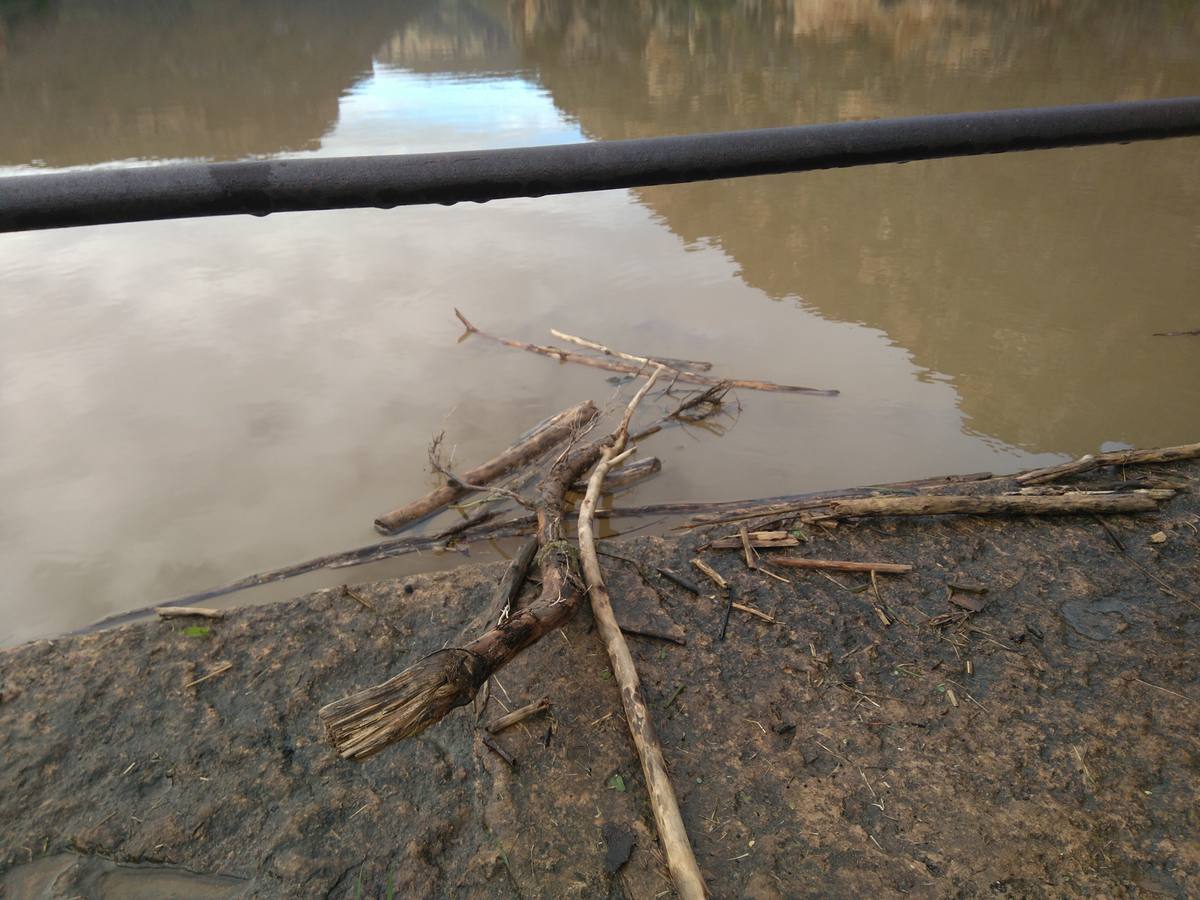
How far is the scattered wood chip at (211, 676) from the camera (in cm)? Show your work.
Opposite edges: (186, 688), (232, 662)
True size ≈ 15.9 cm
Size in the image = sqrt((232 - 186)^2 + (688 - 662)^2) = 53 px
Focal length ≈ 840 px
Distance = focal length * true size / size in the image = 840 * 15.9 / 53 = 252.0 cm
